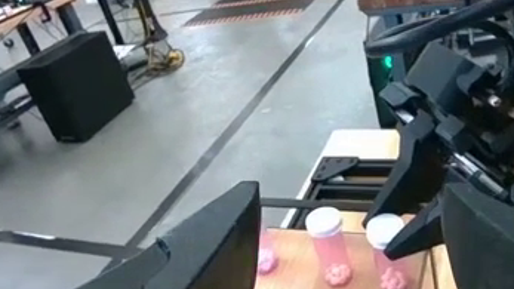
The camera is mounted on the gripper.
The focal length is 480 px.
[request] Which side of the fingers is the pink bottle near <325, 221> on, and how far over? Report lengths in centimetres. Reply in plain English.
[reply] 0.5 centimetres left.
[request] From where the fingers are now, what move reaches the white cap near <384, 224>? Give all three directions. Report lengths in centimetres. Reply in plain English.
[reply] 3.6 centimetres right, 12.4 centimetres down and 19.1 centimetres forward from the fingertips.
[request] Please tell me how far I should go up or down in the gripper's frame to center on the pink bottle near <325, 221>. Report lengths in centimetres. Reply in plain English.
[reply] Target offset 13.2 centimetres down.
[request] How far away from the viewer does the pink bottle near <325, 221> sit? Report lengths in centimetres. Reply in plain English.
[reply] 35.1 centimetres.
